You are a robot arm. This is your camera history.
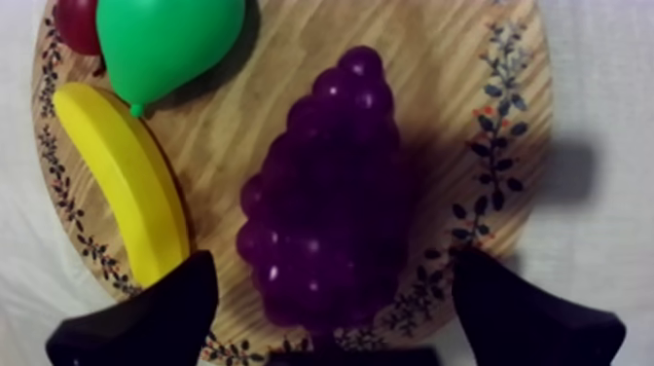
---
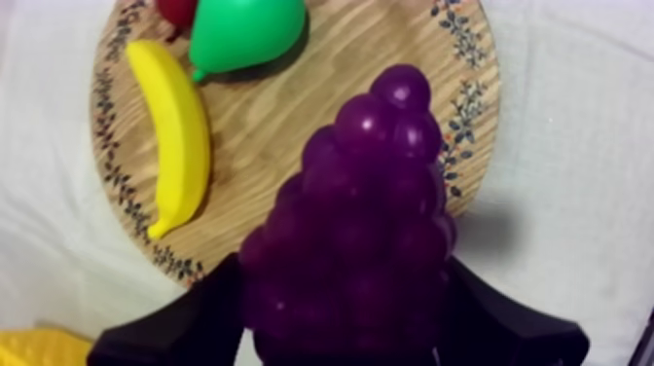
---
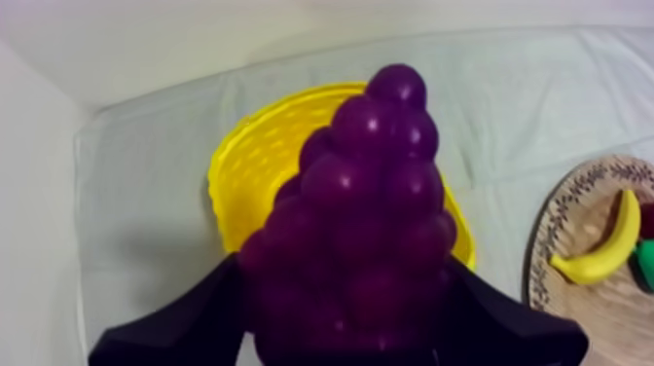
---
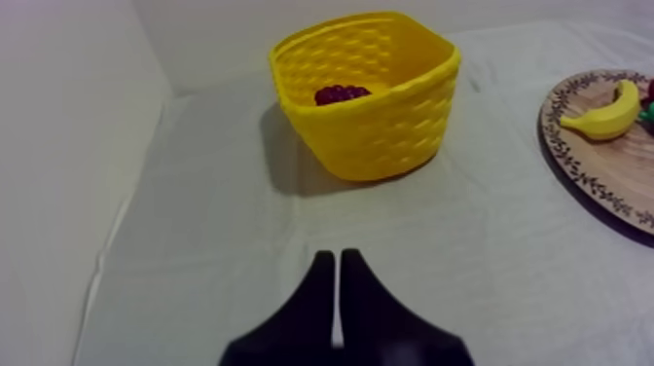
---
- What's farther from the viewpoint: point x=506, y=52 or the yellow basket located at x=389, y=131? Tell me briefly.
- Farther: point x=506, y=52
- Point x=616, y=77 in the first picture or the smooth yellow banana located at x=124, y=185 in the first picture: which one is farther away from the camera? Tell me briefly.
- the smooth yellow banana located at x=124, y=185 in the first picture
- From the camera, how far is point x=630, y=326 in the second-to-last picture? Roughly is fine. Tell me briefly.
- Point x=630, y=326 in the second-to-last picture sits about 336 mm away.
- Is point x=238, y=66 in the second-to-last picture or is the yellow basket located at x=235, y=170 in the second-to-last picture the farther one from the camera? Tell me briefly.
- Point x=238, y=66 in the second-to-last picture is further away.
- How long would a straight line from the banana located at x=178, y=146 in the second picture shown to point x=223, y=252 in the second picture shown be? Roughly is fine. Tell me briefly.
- They're about 87 mm apart.
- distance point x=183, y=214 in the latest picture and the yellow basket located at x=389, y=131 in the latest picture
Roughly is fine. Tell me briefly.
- 275 mm
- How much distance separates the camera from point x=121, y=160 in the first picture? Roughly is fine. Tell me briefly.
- It's 172 mm away.
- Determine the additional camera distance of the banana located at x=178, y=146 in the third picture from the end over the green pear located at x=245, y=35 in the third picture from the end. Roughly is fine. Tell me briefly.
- Just about 32 mm.
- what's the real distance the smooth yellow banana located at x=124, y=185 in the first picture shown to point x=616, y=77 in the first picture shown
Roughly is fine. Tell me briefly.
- 249 mm
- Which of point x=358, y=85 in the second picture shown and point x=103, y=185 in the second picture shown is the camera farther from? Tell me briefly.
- Point x=103, y=185 in the second picture shown is farther.
